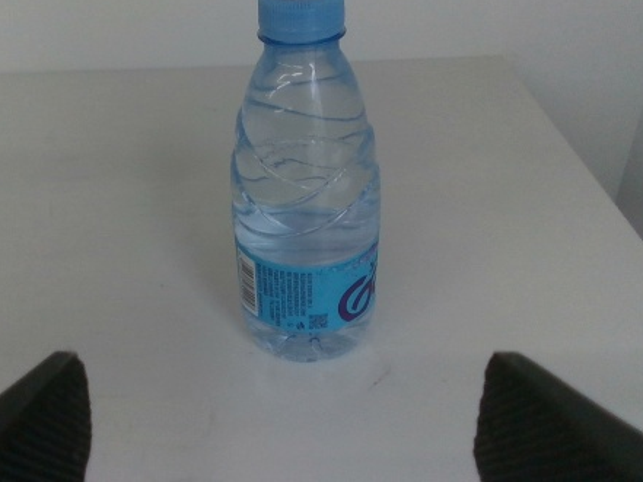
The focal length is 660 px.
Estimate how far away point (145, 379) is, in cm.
30.6
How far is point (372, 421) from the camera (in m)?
0.28
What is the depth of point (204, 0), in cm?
58.5
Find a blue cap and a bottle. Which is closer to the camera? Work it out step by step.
Blue cap: pixel (301, 6), depth ≈ 22.5 cm
Bottle: pixel (304, 163), depth ≈ 25.1 cm
Depths: 22.5 < 25.1
Closer: blue cap
